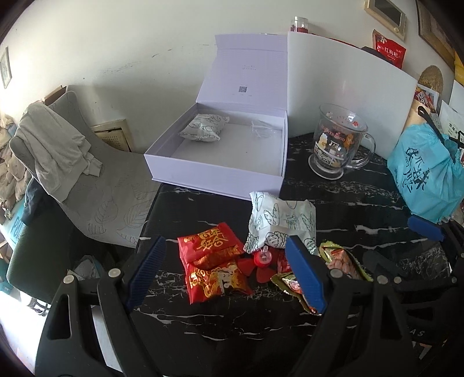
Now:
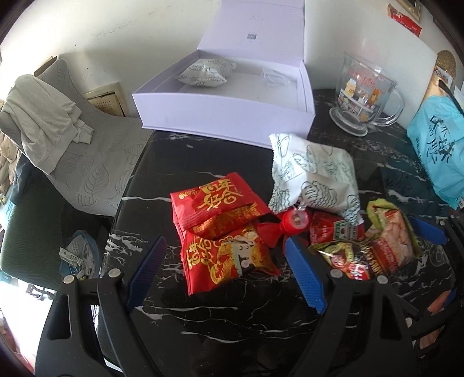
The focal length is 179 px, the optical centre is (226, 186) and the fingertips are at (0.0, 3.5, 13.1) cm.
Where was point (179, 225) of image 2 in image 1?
[184, 260]
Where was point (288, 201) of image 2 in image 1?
[257, 245]
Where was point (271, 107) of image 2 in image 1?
[250, 172]
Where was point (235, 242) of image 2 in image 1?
[220, 271]
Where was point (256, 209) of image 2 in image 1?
[237, 249]
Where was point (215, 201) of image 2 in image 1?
[208, 244]
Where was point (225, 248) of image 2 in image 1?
[214, 275]
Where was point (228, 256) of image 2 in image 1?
[216, 280]
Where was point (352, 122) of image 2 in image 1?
[327, 168]
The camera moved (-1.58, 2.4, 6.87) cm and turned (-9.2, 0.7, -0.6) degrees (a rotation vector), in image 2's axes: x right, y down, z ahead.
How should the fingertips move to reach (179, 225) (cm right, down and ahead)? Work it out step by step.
Same point in image 1: (184, 260)
Lens distortion: small
With the camera's turn undone = (184, 260) rotated by (9.2, -0.7, 0.6) degrees = (183, 228)
Parallax in x = 183 - 179 = 4 px, too small to triangulate
Depth ~ 14.6 cm
Right of the camera ~ -4.0 cm
Down from the camera ~ 3.4 cm
From the fingertips = (right, down, depth) - fingertips = (-4.0, 3.4, 14.6) - (0.0, 3.5, 13.1) = (-4.0, -0.1, 1.5) cm
Between the fingers? no
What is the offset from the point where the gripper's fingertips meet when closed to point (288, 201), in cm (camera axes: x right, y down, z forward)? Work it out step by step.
Same point in image 1: (257, 245)
Lens distortion: small
With the camera's turn undone = (257, 245) rotated by (9.2, -0.7, 0.6) degrees = (253, 215)
Parallax in x = 253 - 288 = -35 px
Pixels from centre = 253 - 226 = 27 px
Depth = (focal length * move right - pixels from centre * move ahead) / parallax = (179 * (-1.58) - 27 * 6.87) / (-35) = (-282.82 - 185.49) / (-35) = -468.31 / (-35) = 13.4 cm
Right of the camera ~ 4.9 cm
Down from the camera ~ 1.2 cm
From the fingertips = (right, down, depth) - fingertips = (4.9, 1.2, 13.4) - (0.0, 3.5, 13.1) = (4.9, -2.3, 0.3) cm
Between the fingers? no
